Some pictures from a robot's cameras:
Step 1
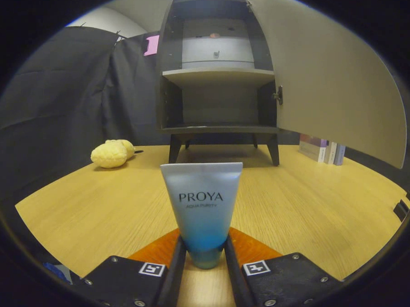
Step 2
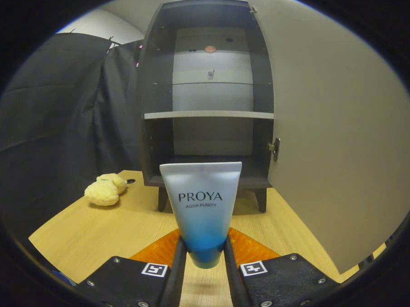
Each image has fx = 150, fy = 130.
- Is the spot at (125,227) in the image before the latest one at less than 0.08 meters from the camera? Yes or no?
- No
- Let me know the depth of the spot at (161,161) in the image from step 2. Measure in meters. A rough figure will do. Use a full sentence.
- The range from the camera to the spot at (161,161) in the image from step 2 is 0.46 meters.
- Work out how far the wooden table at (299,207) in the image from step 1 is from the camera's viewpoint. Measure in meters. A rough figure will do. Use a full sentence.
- The z-distance from the camera to the wooden table at (299,207) in the image from step 1 is 0.20 meters.
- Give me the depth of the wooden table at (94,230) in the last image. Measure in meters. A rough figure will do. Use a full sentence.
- The wooden table at (94,230) in the last image has a depth from the camera of 0.27 meters.
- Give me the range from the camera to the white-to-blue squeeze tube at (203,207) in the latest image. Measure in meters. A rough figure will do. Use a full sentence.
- The camera is separated from the white-to-blue squeeze tube at (203,207) in the latest image by 0.09 meters.
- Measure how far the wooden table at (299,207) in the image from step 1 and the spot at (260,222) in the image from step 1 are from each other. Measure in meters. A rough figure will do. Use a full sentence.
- The estimated distance from the spot at (260,222) in the image from step 1 to the wooden table at (299,207) in the image from step 1 is 0.08 meters.
